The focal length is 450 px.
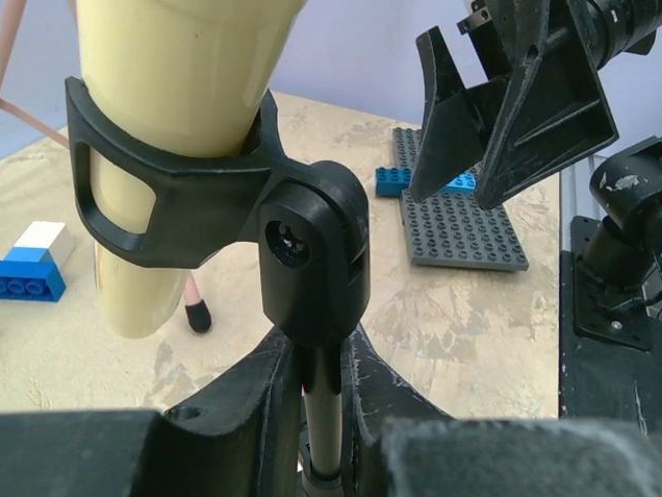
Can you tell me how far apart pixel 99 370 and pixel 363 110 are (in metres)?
0.591

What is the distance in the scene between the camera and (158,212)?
9.5cm

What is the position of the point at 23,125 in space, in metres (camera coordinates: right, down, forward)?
(-0.420, -0.168, 0.620)

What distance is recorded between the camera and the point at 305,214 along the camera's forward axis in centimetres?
8.5

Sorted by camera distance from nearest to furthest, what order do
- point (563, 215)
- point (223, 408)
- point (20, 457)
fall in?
point (20, 457) < point (223, 408) < point (563, 215)

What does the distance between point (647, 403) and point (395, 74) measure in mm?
574

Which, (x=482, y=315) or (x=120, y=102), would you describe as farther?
(x=482, y=315)

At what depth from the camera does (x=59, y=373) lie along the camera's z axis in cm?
36.9

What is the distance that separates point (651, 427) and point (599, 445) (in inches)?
16.77

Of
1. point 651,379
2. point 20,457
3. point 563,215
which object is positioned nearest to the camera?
point 20,457

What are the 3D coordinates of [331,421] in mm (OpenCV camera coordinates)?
(0, 44, 115)

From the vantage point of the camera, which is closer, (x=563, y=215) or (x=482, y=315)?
(x=482, y=315)

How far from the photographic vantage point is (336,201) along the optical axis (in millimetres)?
87

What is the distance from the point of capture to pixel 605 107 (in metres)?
0.229

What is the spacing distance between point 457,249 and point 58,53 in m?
0.627

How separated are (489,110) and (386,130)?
41.9 cm

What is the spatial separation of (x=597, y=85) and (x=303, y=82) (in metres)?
0.634

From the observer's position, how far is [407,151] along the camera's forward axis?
0.632 meters

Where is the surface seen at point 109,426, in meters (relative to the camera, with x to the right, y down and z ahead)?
(-0.016, 0.013, 0.034)

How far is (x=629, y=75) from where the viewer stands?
611mm

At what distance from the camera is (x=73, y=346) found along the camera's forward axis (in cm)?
38.9

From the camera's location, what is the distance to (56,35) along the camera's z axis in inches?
25.50
